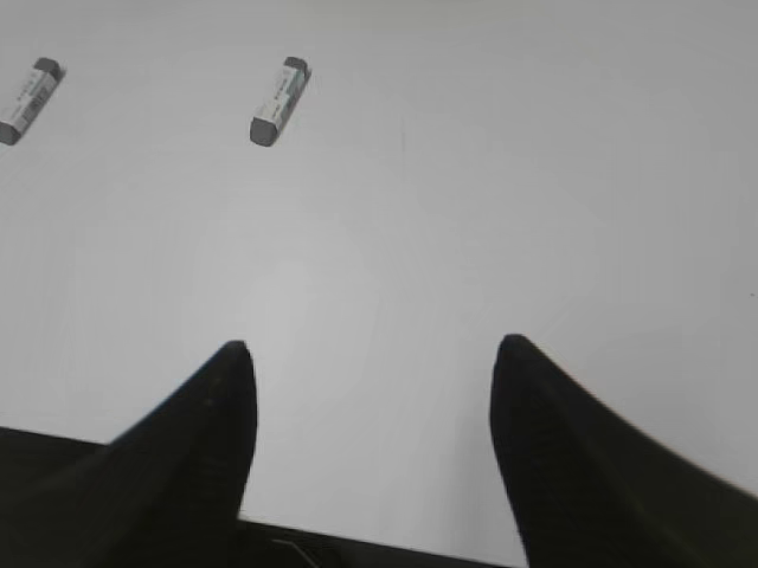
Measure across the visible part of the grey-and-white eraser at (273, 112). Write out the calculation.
Actual size ≈ 6.4 cm
Edge pixels: (256, 142), (303, 61)
Size in pixels = sqrt((303 - 256)^2 + (142 - 61)^2) = 94 px
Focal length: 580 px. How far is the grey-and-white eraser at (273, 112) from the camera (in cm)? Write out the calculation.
Distance from the camera = focal length * actual size / size in pixels = 580 * 6.4 / 94 = 39.5 cm
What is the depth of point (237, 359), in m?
0.107
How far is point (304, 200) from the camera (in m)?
0.360
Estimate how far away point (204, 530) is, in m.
0.090
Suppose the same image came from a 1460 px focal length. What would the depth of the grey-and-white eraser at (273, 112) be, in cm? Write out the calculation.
Distance from the camera = focal length * actual size / size in pixels = 1460 * 6.4 / 94 = 99.4 cm
